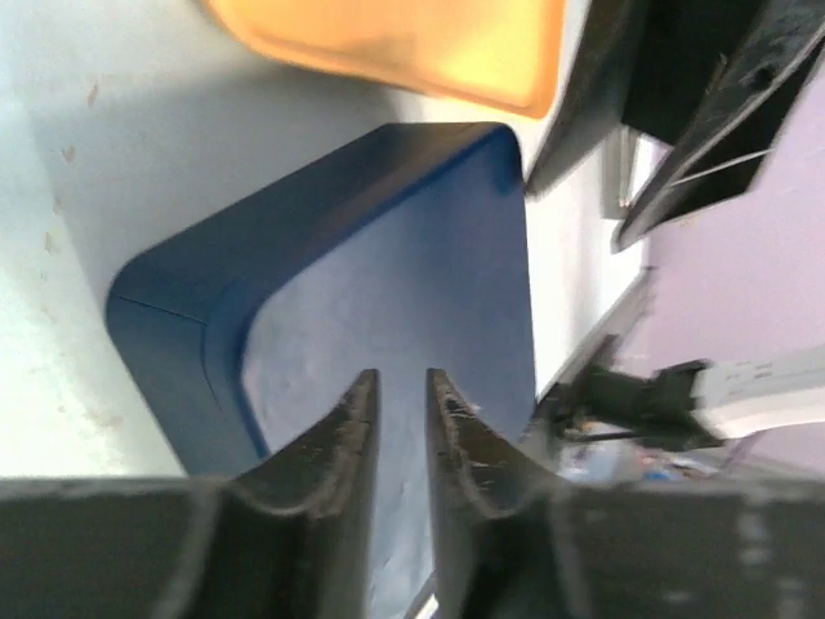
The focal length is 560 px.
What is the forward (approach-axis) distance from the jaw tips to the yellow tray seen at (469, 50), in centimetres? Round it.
24
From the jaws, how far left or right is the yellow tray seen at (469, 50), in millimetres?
right 40
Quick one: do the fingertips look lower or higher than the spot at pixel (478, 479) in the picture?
higher
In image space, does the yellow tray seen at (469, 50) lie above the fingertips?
yes
